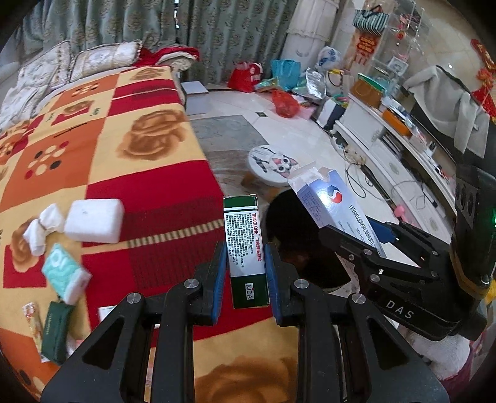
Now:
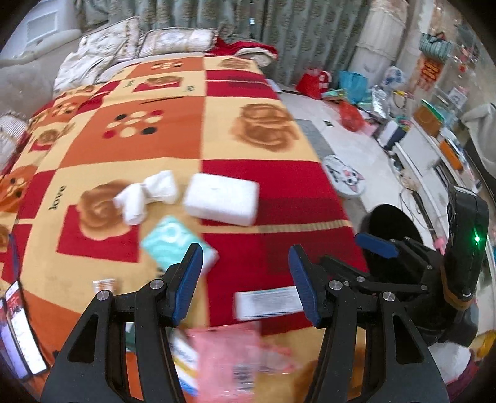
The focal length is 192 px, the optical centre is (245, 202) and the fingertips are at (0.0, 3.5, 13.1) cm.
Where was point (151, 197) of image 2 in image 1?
[47, 229]
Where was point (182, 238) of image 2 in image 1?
[62, 261]
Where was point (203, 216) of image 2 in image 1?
[82, 240]
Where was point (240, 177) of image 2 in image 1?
[116, 195]
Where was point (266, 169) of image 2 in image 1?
[142, 180]
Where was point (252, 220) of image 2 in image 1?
[116, 237]
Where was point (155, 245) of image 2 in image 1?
[48, 270]
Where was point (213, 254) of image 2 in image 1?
[81, 273]
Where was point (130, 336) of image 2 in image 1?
[47, 349]
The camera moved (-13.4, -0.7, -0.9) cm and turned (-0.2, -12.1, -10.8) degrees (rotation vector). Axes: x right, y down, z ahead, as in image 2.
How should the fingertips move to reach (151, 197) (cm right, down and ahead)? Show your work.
Match in image 1: (47, 229)
Lens distortion: too large to triangulate
Depth ≈ 23.1 cm
Right of the camera ≈ -12.3 cm
Down from the camera ≈ -0.8 cm
Offset = (right, down, depth) - fingertips = (-12.3, -0.8, 23.1) - (0.0, 3.5, 13.1) = (-12.3, -4.3, 10.0) cm
If I closed now, would that point be between the fingertips? no
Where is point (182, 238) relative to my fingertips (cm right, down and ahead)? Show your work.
Match in image 1: (62, 261)
Lens distortion: too large to triangulate
Depth ≈ 20.0 cm
Right of the camera ≈ -6.9 cm
Down from the camera ≈ 3.9 cm
Offset = (right, down, depth) - fingertips = (-6.9, 3.9, 20.0) - (0.0, 3.5, 13.1) = (-6.9, 0.4, 6.9) cm
If I closed now, would that point be between the fingertips? no
